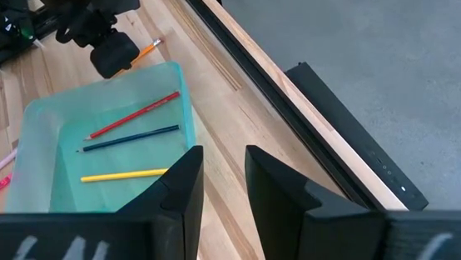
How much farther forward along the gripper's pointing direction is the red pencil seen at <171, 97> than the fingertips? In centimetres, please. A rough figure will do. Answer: Approx. 32 centimetres.
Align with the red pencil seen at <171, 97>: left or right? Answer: Left, that's it.
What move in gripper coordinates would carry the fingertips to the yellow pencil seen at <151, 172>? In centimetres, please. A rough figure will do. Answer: Shift 8 centimetres to the left, 16 centimetres down and 24 centimetres forward.
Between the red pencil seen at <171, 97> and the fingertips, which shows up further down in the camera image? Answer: The fingertips are further down in the camera image.
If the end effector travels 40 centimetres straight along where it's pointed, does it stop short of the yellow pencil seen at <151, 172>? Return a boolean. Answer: false
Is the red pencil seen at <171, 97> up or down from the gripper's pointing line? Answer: In the end effector's frame, pointing straight at the red pencil seen at <171, 97> requires the gripper to move down.
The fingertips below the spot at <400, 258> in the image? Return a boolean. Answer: False.
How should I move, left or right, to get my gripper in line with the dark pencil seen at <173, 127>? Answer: Going by the photo, left.
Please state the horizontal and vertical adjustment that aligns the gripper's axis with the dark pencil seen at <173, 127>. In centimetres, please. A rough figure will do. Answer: The sideways and vertical offset from the gripper's axis to the dark pencil seen at <173, 127> is 5 centimetres to the left and 11 centimetres down.
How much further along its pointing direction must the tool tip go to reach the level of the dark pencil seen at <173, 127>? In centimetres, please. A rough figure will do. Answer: Roughly 28 centimetres ahead of the tips.
